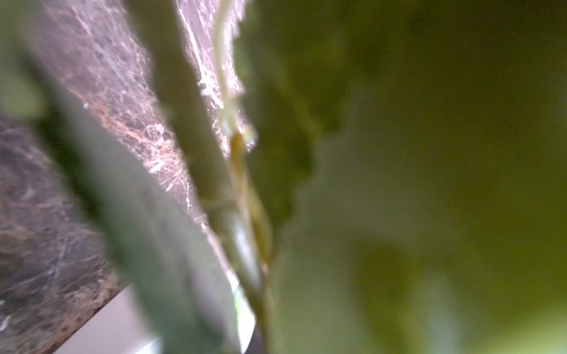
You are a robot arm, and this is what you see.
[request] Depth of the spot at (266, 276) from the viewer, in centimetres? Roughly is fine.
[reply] approximately 8 centimetres
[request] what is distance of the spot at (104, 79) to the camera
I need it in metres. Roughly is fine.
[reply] approximately 0.09 metres
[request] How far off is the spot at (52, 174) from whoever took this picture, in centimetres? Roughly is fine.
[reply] approximately 8 centimetres
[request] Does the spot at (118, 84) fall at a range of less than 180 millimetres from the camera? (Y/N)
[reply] Y
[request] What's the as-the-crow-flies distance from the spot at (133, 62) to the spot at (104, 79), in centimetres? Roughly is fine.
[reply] approximately 2 centimetres
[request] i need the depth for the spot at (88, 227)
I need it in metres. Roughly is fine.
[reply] approximately 0.09 metres
